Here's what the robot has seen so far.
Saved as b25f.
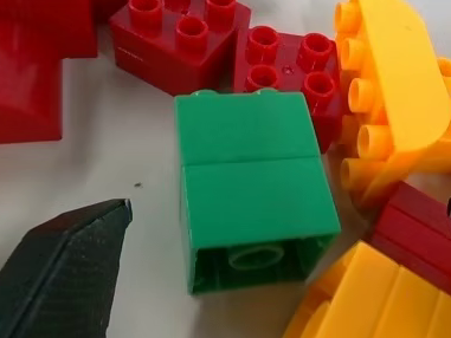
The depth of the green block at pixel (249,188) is 10 cm.
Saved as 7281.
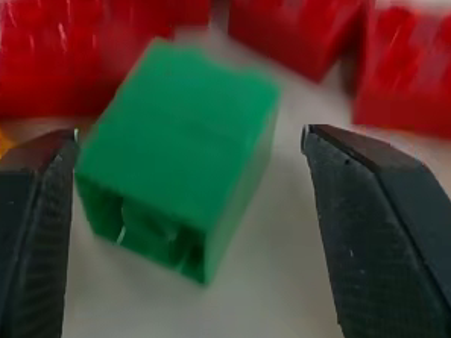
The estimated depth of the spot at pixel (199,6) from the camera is 16 cm.
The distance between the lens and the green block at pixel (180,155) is 11 cm.
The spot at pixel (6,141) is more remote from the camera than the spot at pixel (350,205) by 6 cm.
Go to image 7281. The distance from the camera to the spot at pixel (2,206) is 7 cm.
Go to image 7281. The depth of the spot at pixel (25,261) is 6 cm.
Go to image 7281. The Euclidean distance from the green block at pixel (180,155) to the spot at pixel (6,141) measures 5 cm.
